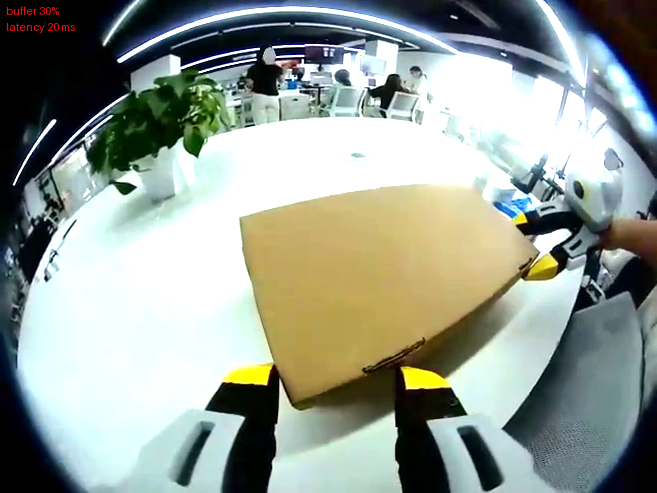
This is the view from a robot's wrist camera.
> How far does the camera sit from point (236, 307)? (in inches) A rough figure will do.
9 in
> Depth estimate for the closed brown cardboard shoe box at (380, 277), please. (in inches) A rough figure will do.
5 in
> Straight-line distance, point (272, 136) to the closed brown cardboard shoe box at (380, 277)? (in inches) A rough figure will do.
29 in
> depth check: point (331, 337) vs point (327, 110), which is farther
point (327, 110)
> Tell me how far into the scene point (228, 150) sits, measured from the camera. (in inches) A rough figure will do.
22 in
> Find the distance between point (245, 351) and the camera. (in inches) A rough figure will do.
7 in
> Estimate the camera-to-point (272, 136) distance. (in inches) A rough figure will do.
25 in
